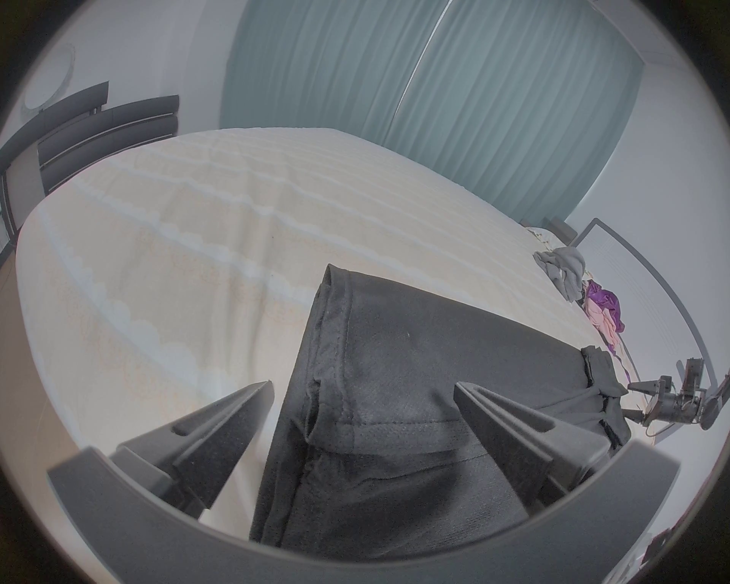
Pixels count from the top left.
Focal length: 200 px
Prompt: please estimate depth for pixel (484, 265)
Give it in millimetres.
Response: 279 mm

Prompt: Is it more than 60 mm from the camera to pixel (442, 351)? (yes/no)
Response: yes

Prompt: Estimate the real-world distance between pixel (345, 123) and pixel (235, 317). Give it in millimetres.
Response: 1671 mm

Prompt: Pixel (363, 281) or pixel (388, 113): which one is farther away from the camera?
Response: pixel (388, 113)

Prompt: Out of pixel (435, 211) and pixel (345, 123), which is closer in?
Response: pixel (435, 211)

